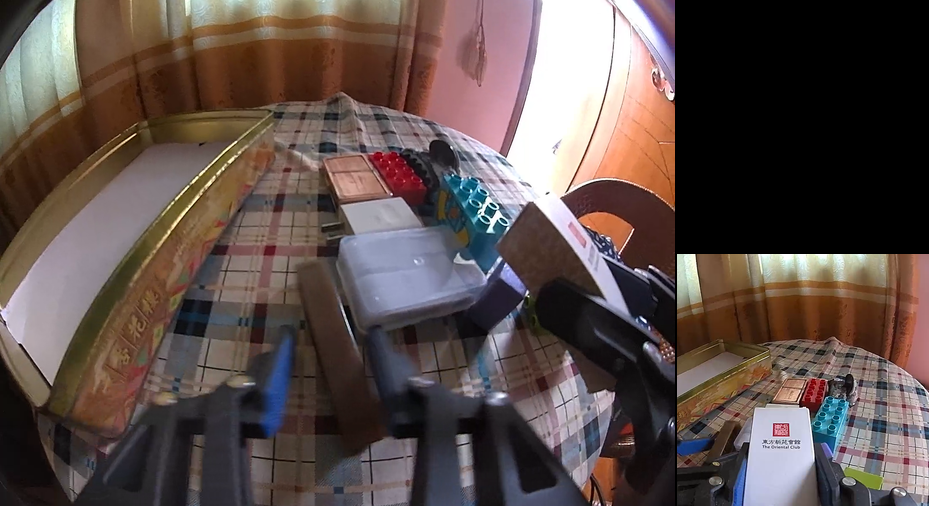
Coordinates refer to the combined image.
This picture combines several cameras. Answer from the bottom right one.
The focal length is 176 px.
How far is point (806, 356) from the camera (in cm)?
41.8
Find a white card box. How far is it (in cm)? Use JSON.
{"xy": [781, 457], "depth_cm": 9.9}
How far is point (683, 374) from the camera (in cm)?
38.2
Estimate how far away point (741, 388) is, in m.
0.309
